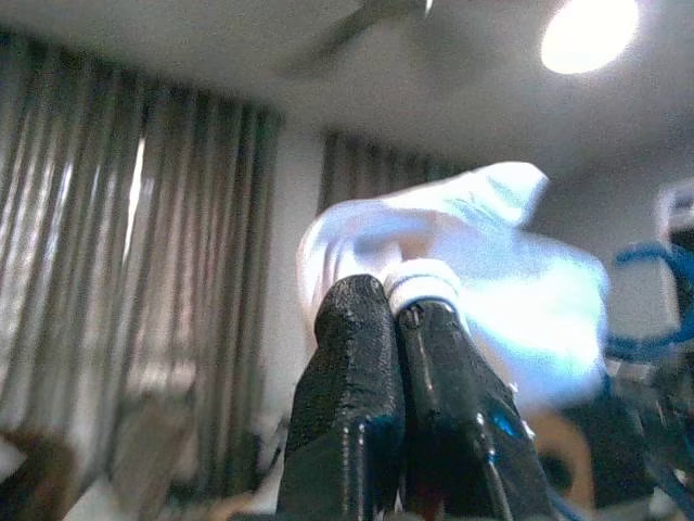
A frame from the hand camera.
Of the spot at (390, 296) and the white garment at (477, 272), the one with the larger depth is the white garment at (477, 272).
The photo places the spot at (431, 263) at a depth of 10.0cm.
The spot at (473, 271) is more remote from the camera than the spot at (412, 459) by 6.8cm.
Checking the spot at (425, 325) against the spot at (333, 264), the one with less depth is the spot at (425, 325).
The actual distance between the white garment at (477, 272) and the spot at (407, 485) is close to 7.9cm.
